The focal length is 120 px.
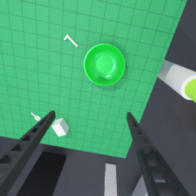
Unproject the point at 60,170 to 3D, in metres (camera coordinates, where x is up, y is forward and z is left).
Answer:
(-0.989, 1.725, 0.511)

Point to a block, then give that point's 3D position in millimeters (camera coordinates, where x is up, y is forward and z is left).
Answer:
(60, 127), at (-112, 486, 142)

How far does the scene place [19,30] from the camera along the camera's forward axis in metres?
0.39

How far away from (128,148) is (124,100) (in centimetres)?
24.3

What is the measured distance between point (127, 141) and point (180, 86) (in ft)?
1.01

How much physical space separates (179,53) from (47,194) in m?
2.09

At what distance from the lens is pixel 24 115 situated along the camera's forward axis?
52.8 centimetres

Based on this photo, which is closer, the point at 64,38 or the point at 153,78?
the point at 64,38

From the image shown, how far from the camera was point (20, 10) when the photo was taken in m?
0.37

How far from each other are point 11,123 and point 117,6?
595mm

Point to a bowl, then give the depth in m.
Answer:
(104, 64), 0.405 m

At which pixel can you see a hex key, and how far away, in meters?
[70,40], 0.382 meters

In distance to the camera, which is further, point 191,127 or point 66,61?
point 191,127

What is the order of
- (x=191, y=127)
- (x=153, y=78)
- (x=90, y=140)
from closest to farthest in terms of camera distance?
(x=153, y=78) < (x=90, y=140) < (x=191, y=127)

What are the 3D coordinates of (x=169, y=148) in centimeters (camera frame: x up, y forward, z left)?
(-70.8, 171.2, -101.6)

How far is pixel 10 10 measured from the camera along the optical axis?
1.214 feet

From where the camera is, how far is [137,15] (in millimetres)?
343

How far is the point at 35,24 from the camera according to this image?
1.243 feet

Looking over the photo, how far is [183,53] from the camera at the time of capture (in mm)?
1184

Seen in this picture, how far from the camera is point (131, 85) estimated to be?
430 mm
